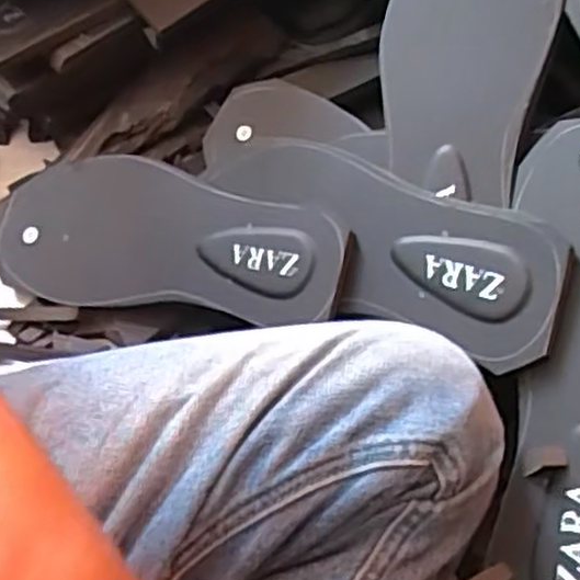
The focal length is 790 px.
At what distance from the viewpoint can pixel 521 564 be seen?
0.36 metres

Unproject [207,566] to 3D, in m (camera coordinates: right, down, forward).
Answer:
(-0.034, 0.116, 0.351)

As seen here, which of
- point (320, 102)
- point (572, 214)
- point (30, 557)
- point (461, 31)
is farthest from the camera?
point (320, 102)

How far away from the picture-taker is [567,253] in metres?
0.38

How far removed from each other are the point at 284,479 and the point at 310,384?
4.2 centimetres

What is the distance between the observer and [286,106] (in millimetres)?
529

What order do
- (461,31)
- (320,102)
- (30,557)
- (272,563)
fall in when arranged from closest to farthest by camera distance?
(30,557), (272,563), (461,31), (320,102)

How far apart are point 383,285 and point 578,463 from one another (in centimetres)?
13.6

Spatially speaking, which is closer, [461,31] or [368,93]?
[461,31]

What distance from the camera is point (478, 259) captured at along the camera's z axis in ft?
1.33

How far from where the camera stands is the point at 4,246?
553 mm

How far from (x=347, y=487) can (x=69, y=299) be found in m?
0.26

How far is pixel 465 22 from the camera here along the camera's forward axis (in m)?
0.46

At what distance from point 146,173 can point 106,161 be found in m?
0.03

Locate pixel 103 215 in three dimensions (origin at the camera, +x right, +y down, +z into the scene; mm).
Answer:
(-122, -50, 527)

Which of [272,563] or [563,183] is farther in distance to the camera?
[563,183]

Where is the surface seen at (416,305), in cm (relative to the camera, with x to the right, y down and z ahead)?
(6.8, 0.8, 42.5)

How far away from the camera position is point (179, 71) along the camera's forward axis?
601 mm

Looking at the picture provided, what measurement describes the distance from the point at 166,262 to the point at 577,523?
0.915 feet

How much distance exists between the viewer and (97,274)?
51.8 centimetres

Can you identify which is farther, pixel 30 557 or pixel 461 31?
pixel 461 31

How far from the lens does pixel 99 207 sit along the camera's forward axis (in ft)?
1.74
